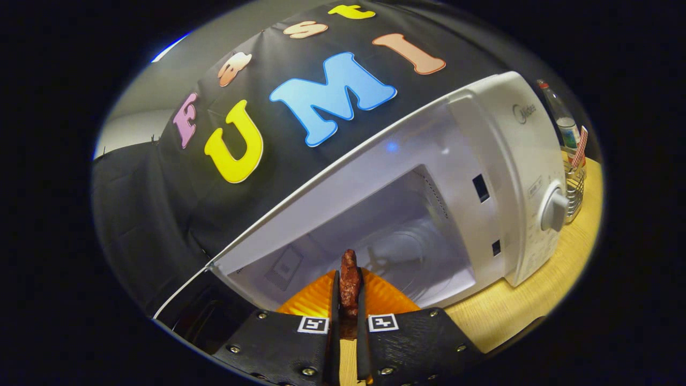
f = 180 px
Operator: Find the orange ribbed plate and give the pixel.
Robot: [386, 297]
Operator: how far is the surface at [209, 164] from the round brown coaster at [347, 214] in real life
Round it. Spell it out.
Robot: Round brown coaster not found.
